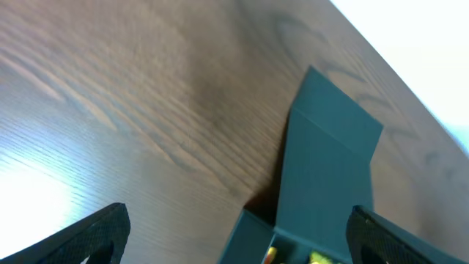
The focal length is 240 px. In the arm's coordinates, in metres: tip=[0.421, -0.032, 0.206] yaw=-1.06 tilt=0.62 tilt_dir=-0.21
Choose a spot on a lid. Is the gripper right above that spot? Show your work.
Lid: at (334, 131)
Going straight down, the gripper lands at: (160, 158)
Gap right in the image ≈ 0.280 m
Gap up in the image ≈ 0.036 m
Image right, in the arm's axes = (cos(yaw), sin(yaw)) = (cos(-1.06), sin(-1.06)) = (0.489, -0.872)
Image up, in the arm's axes = (-sin(yaw), cos(yaw)) = (0.872, 0.489)
Move = gap right × image right + gap up × image up = 0.280 × (0.489, -0.872) + 0.036 × (0.872, 0.489) = (0.168, -0.227) m
New position = tip + move = (0.421, -0.032) + (0.168, -0.227) = (0.589, -0.259) m
Length of the move = √(0.168² + (-0.227)²) = 0.282 m
Lined up (within 0.02 m)? 0.282 ≥ 0.02, so no
